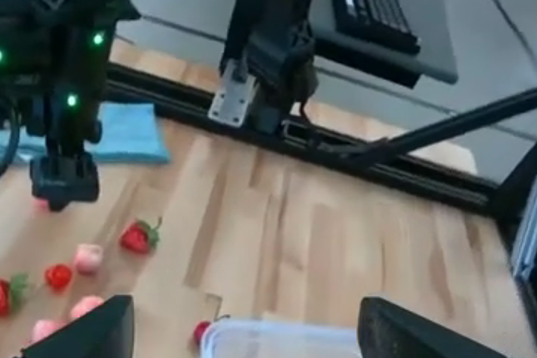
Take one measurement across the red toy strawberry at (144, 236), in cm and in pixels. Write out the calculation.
Physical size ≈ 3.9 cm
Edges: (121, 236), (158, 236)
Size in the image = 158 - 121 = 37 px
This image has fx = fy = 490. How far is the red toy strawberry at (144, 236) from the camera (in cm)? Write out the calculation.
Distance = focal length · physical size / size in the image = 490 · 3.9 / 37 = 51.6 cm
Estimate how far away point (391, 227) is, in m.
0.638
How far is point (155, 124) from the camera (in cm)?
67.2
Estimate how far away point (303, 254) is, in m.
0.569
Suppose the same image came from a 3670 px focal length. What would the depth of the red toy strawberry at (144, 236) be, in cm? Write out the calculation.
Distance = focal length · physical size / size in the image = 3670 · 3.9 / 37 = 386.8 cm
